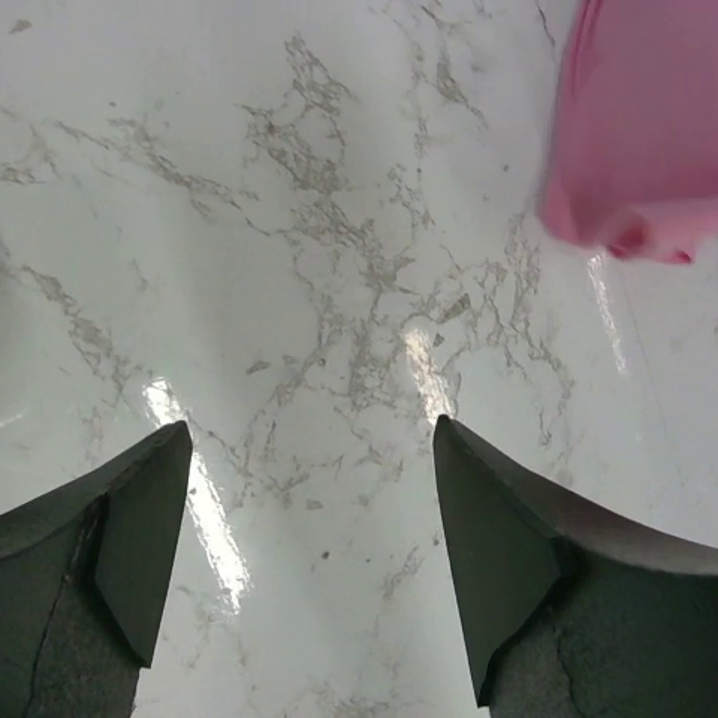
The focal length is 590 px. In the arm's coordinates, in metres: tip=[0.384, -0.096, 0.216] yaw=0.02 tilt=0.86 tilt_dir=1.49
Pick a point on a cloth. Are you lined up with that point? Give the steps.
Cloth: at (667, 160)
Going straight down, the gripper lands at: (274, 382)
Gap right in the image: about 0.253 m
Gap up in the image: about 0.140 m
Image right, in the arm's axes = (cos(yaw), sin(yaw)) = (cos(0.02), sin(0.02)) = (1.000, 0.020)
Image up, in the arm's axes = (-sin(yaw), cos(yaw)) = (-0.020, 1.000)
Move = gap right * image right + gap up * image up = 0.253 * (1.000, 0.020) + 0.140 * (-0.020, 1.000) = (0.250, 0.145) m
Goal = tip + move = (0.384, -0.096) + (0.250, 0.145) = (0.634, 0.049) m
Length of the move = sqrt(0.250^2 + 0.145^2) = 0.289 m
Lined up (within 0.02 m)? 0.289 >= 0.02, so no
